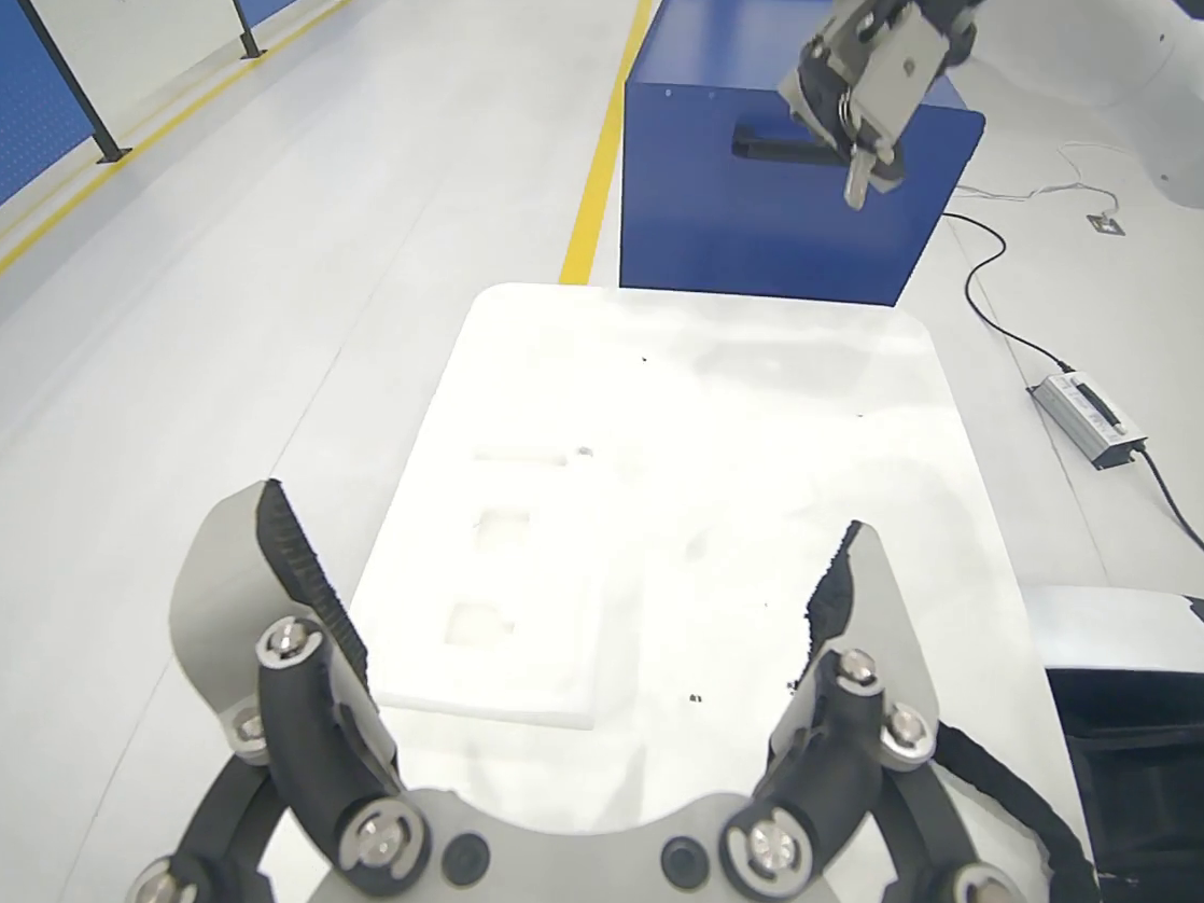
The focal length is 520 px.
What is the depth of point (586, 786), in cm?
37.3
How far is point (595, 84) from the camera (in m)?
2.580
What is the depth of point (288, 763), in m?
0.070
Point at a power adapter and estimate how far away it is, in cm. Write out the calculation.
Position in the image: (1069, 400)
Opposite edges: (1048, 377), (1129, 460)
Span in pixels = √((1129 − 1048)² + (460 − 377)²) = 116 px
Physical span ≈ 28.0 cm
Depth = focal length × physical span / span in pixels = 520 × 28.0 / 116 = 125.5 cm
